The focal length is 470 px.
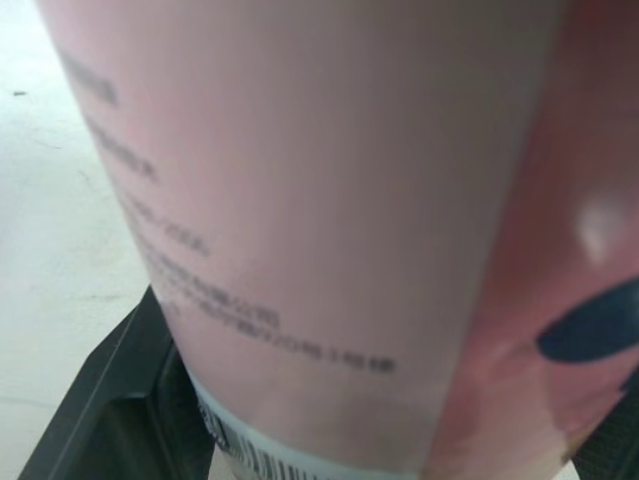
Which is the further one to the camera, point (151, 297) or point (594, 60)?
point (151, 297)

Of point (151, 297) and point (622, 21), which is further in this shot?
point (151, 297)

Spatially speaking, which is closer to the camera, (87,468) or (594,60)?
(594,60)

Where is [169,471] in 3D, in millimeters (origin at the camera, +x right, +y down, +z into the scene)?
(-21, 32, 65)

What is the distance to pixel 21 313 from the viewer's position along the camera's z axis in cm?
11.2

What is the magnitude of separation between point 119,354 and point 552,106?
5.8cm

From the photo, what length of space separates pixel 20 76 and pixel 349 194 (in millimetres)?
198

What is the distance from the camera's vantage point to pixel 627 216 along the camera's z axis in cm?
4.1

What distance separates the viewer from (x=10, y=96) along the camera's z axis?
17.5 cm

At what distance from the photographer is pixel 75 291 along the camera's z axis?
117mm

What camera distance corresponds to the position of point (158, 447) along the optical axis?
0.204 ft

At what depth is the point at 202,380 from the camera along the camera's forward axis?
0.058 m

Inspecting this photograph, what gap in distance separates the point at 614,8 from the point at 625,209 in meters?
0.017

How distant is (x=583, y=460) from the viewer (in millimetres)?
68

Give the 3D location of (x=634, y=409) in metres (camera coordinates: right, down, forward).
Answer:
(0.041, 0.022, 0.059)

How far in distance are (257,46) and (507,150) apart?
20mm

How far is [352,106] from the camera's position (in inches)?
1.35

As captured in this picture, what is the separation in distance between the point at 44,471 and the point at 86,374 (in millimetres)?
12

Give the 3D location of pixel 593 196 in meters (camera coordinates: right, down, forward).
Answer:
(0.023, -0.004, 0.039)

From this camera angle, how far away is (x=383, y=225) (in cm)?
3.9
